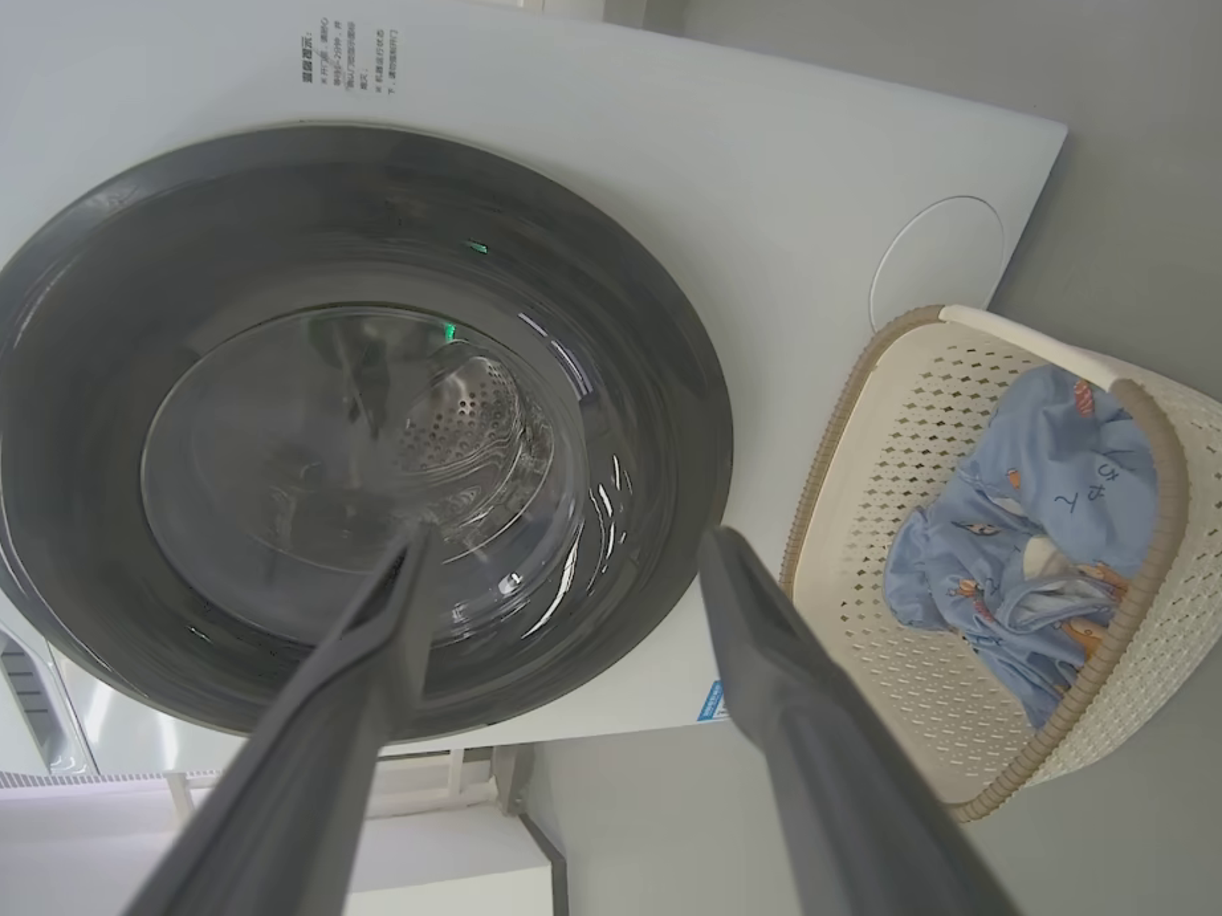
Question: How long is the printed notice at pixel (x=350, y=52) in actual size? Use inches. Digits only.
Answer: 1.9

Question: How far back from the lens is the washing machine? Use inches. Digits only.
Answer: 13.0

